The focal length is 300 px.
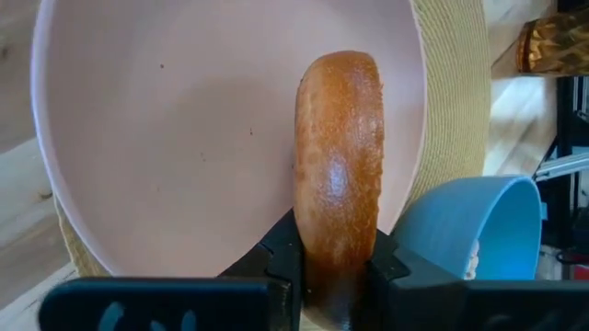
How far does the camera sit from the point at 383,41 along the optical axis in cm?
18.3

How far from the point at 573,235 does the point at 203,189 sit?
786 millimetres

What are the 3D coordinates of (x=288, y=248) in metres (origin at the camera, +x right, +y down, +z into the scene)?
(-0.002, 0.019, 0.072)

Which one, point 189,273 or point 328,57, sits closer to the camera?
point 328,57

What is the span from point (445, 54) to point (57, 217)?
28.7 centimetres

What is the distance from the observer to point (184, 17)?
0.383ft

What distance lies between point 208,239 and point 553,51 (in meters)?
0.42

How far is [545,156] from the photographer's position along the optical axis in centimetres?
50.2

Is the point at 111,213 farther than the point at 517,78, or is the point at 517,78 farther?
the point at 517,78

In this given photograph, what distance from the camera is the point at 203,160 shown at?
0.13m

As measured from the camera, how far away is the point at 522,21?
1.166 ft

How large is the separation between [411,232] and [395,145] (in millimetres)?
59

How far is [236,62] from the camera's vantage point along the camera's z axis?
137mm

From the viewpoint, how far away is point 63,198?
0.284 feet

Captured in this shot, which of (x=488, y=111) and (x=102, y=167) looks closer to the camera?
(x=102, y=167)

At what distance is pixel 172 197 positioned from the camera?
12.2cm

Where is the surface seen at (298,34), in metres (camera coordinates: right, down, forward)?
(0.001, -0.070, 0.155)

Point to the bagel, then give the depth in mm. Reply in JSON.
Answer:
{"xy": [338, 165], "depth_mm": 67}
